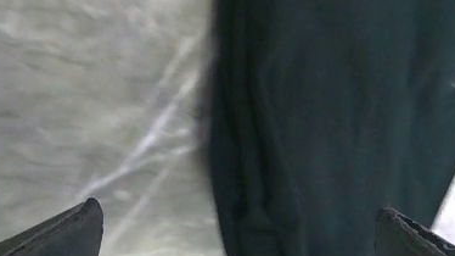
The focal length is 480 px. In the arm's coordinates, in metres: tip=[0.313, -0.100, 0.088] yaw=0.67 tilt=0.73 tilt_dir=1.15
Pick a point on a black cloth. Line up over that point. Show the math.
Black cloth: at (376, 9)
Going straight down, the gripper lands at: (128, 122)
Gap right in the picture ≈ 0.126 m
Gap up in the picture ≈ 0.032 m
Picture right, in the arm's axes = (cos(yaw), sin(yaw)) = (cos(0.67), sin(0.67)) = (0.784, 0.621)
Picture up, in the arm's axes = (-sin(yaw), cos(yaw)) = (-0.621, 0.784)
Move = gap right × picture right + gap up × picture up = 0.126 × (0.784, 0.621) + 0.032 × (-0.621, 0.784) = (0.079, 0.103) m
Target = tip + move = (0.313, -0.100) + (0.079, 0.103) = (0.392, 0.003) m
Distance to move = √(0.079² + 0.103²) = 0.130 m
Lined up already (within 0.02 m)? 0.130 ≥ 0.02, so no
